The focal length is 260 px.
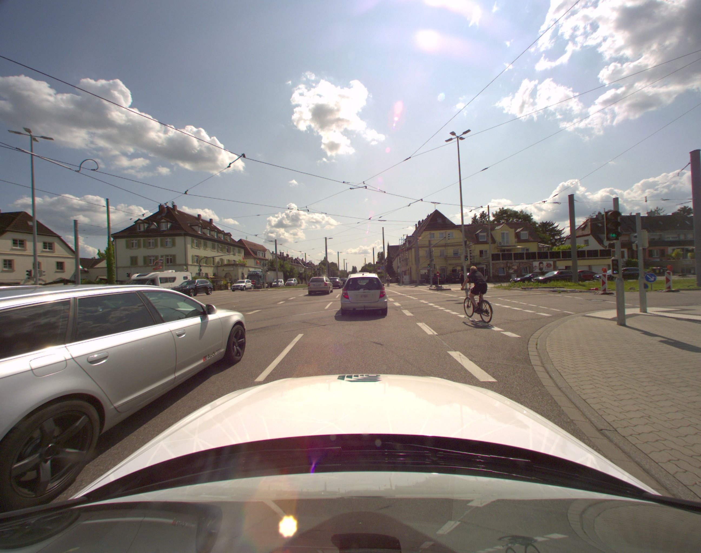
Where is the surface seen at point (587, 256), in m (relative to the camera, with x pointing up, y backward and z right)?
(2.73, -38.75, 34.35)

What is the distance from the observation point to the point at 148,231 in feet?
151

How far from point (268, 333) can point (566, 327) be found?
800 cm

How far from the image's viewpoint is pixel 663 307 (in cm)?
1011

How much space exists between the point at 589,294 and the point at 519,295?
3493 millimetres

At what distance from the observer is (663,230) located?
47.4m

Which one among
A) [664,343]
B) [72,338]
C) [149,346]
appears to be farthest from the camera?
[664,343]

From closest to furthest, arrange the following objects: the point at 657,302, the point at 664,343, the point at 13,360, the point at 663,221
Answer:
the point at 13,360, the point at 664,343, the point at 657,302, the point at 663,221

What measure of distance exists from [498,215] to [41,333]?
70.7 meters

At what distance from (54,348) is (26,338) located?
605mm

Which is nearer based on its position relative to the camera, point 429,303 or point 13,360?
point 13,360

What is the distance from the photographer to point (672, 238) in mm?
46131

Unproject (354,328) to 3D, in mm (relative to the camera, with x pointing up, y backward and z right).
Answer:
(-1472, -7283, -21)

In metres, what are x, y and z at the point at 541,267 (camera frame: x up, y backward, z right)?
(1.11, -38.78, 27.44)

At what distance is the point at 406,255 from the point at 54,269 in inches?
2289

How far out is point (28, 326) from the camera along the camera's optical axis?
257 centimetres

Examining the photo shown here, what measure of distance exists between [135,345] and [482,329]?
282 inches

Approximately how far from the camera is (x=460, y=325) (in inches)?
302

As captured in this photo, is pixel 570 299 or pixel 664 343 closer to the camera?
pixel 664 343

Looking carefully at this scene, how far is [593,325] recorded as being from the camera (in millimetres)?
7130

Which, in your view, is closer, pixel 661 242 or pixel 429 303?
pixel 429 303

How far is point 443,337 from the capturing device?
20.6 feet

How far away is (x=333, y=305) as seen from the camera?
1325 cm
